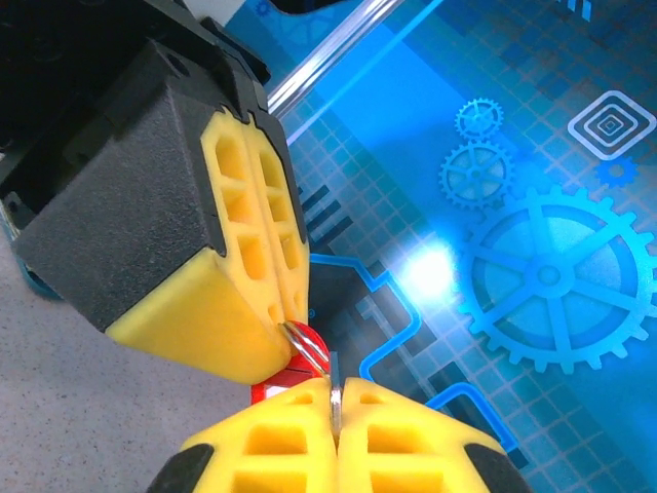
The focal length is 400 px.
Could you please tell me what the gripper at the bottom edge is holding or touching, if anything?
It appears to be pinching a thin, shiny silver metal piece between its fingertips.

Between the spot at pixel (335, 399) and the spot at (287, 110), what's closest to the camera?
The spot at pixel (335, 399).

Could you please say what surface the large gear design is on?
On the blue patterned mat

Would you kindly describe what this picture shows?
Two yellow-fingered grippers meet near a small metal item and a red object, above a speckled grey surface and a blue mat printed with gears.

